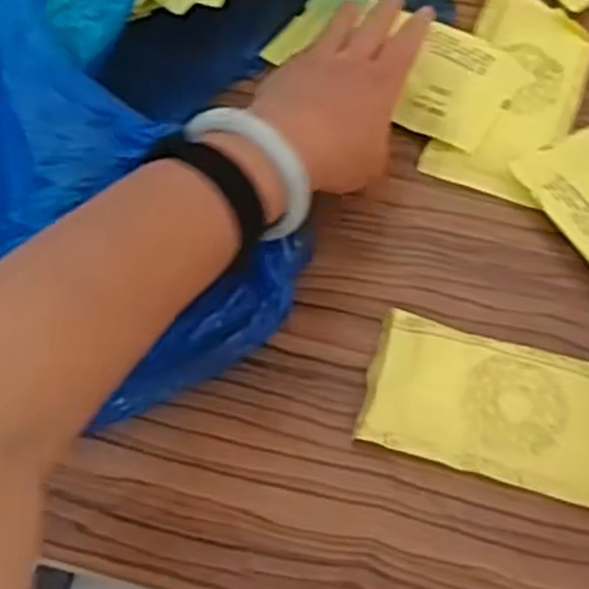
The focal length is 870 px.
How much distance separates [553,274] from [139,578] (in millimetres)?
301

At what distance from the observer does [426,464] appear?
1.555 feet

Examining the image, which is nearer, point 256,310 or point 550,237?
point 256,310

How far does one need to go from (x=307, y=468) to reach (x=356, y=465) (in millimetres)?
27

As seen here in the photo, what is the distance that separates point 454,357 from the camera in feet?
1.617

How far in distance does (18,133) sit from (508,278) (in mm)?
293

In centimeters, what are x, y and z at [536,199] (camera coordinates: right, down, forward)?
(15.2, -6.0, 54.0)

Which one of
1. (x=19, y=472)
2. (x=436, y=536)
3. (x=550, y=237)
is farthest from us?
(x=550, y=237)

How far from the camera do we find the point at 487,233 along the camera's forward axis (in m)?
0.548

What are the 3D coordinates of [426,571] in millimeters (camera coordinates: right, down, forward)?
(69, 146, 446)

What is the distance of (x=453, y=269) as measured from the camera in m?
0.541

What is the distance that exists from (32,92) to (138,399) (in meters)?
0.173

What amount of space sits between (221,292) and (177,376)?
0.053m

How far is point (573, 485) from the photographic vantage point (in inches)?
17.93

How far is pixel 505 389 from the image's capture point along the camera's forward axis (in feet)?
1.570

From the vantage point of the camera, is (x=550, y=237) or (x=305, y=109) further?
(x=550, y=237)

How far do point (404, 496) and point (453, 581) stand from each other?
52mm

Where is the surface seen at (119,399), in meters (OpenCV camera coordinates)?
(-0.096, 0.058, 0.484)

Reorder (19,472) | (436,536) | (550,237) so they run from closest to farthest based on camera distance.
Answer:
(19,472) → (436,536) → (550,237)

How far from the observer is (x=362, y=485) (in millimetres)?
470

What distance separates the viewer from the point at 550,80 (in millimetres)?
587

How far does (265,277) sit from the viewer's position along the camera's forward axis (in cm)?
49.0
